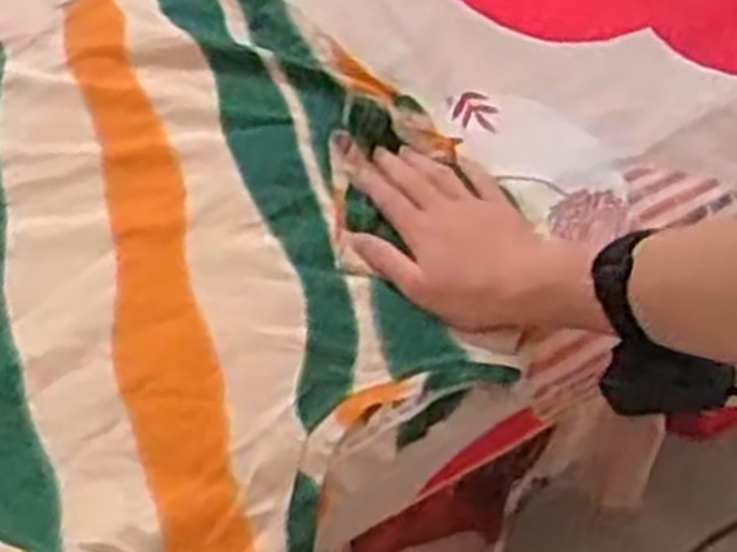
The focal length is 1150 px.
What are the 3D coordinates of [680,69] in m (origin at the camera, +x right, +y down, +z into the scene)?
(0.244, -0.163, 0.922)

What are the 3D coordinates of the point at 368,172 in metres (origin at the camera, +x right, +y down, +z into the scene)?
(0.000, -0.076, 0.843)

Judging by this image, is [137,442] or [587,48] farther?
[587,48]

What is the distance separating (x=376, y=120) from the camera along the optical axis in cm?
87.2

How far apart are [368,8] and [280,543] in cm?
45.9

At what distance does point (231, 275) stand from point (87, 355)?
0.11 meters

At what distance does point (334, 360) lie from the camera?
0.74 m

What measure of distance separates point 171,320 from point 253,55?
270mm

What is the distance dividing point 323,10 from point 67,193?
26.6cm

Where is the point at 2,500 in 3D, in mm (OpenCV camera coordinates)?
(-209, 128, 652)

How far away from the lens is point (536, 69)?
922 mm

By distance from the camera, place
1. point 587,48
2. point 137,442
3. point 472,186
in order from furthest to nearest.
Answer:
1. point 587,48
2. point 472,186
3. point 137,442

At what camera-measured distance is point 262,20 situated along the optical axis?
0.92 metres

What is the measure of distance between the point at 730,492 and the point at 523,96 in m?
0.45

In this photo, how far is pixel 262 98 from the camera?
88.0cm

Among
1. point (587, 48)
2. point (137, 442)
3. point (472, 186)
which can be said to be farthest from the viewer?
point (587, 48)

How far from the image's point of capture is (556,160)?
86.7cm

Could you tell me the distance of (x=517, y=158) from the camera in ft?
2.85

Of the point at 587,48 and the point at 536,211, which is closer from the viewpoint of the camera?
the point at 536,211

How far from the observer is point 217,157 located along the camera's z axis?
2.746 feet

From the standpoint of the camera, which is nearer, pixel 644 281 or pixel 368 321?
pixel 644 281

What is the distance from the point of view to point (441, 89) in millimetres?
900

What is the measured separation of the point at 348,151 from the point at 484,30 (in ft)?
0.56
